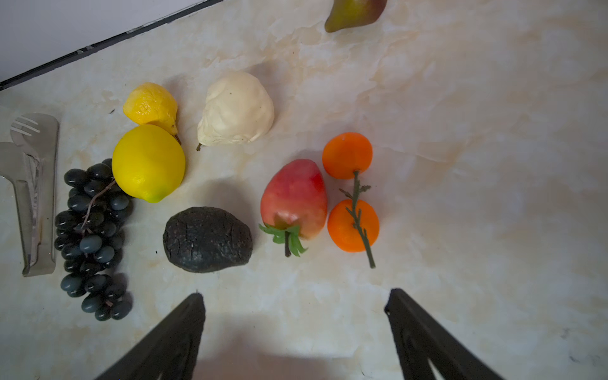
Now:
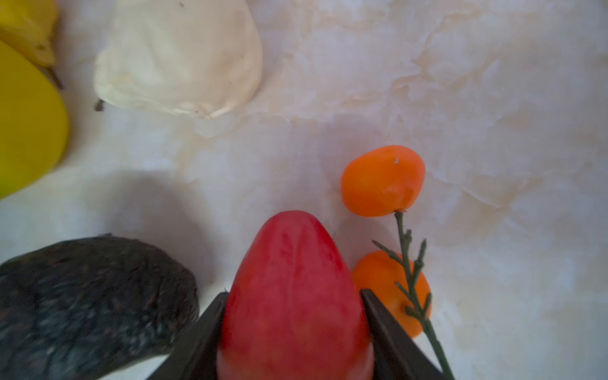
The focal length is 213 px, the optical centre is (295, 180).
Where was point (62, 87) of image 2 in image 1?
[181, 143]
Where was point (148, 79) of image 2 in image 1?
[220, 127]
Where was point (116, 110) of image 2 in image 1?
[205, 149]
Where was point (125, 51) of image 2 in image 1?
[210, 118]
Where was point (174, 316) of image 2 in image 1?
[239, 240]
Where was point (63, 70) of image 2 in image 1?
[180, 134]
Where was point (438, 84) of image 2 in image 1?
[389, 89]
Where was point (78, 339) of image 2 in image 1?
[201, 243]
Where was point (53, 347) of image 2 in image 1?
[193, 244]
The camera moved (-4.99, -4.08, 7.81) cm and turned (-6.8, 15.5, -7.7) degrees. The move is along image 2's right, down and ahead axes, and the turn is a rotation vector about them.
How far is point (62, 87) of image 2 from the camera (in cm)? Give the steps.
Match in image 1: (181, 143)
Lens distortion: small, but non-square pixels can throw off triangulation
Depth by eye ≈ 14.4 cm
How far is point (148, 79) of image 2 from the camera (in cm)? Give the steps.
Match in image 1: (220, 127)
Lens distortion: small, but non-square pixels can throw off triangulation
Depth by eye ≈ 9.2 cm
